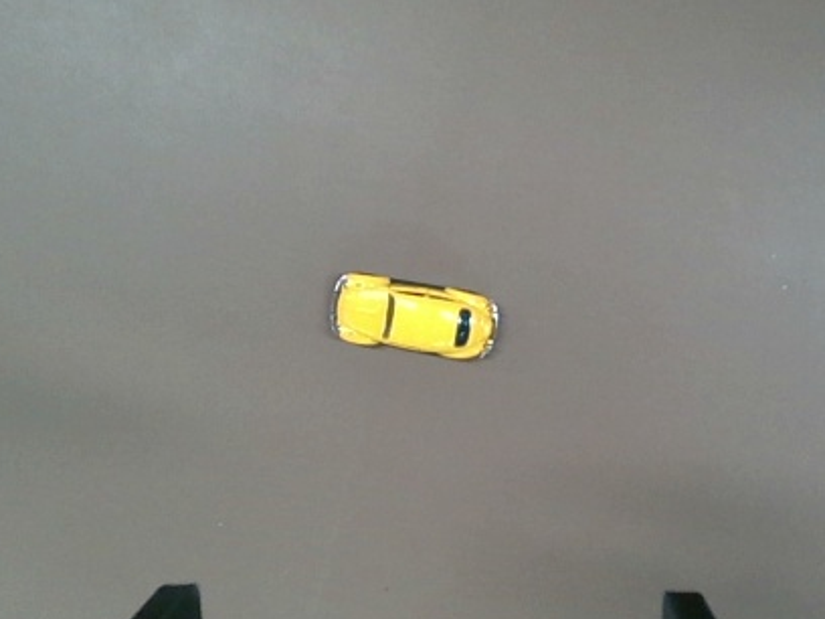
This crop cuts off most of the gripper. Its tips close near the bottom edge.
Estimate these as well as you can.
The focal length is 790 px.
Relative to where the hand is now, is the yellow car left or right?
left

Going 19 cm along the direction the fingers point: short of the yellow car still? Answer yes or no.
yes

